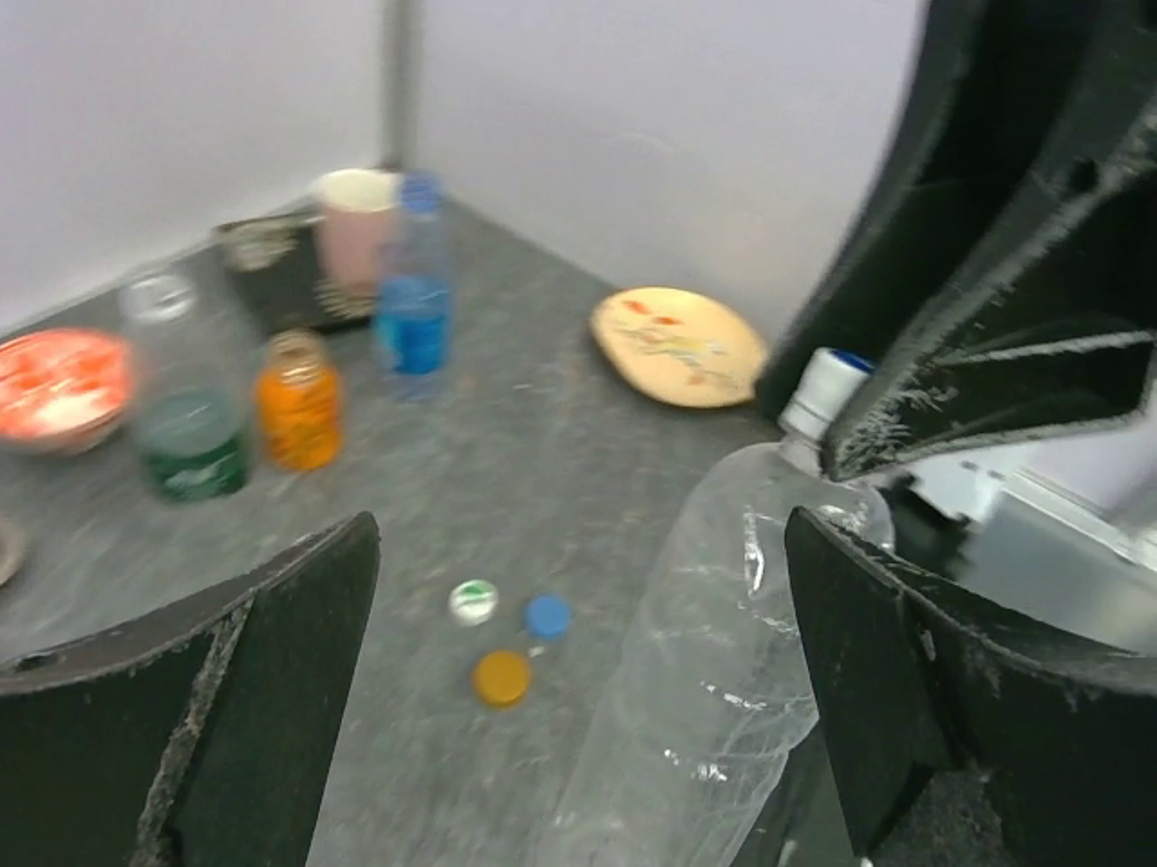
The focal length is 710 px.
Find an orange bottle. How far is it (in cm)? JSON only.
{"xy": [299, 383], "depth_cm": 53.7}
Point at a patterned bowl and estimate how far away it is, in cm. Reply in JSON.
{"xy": [62, 374], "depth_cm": 57.3}
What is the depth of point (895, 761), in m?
0.10
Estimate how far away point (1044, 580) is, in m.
0.70
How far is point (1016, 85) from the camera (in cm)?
16.7
